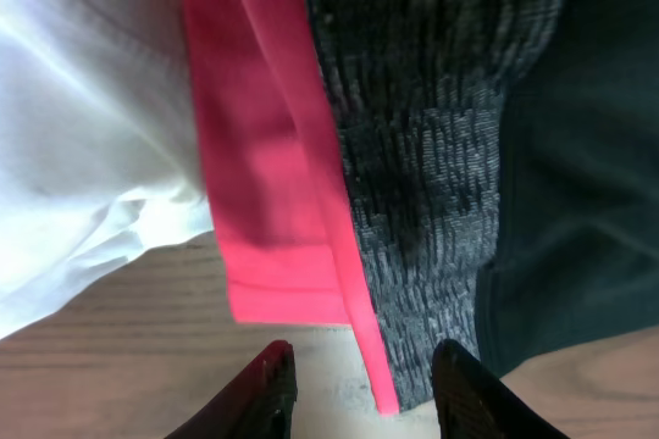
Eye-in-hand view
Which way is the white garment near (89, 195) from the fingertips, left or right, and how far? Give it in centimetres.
I'd say 6.5 centimeters to the left.

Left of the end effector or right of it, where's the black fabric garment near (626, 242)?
Easy: right.

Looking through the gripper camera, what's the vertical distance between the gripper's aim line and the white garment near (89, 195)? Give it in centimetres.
Just 3.6 centimeters up.

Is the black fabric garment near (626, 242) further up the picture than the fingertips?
Yes.

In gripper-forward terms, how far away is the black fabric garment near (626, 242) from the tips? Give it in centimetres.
7.1 centimeters from the fingertips.

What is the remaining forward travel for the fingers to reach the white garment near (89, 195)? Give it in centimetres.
1.5 centimeters along the approach axis.

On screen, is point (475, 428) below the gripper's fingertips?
Yes.

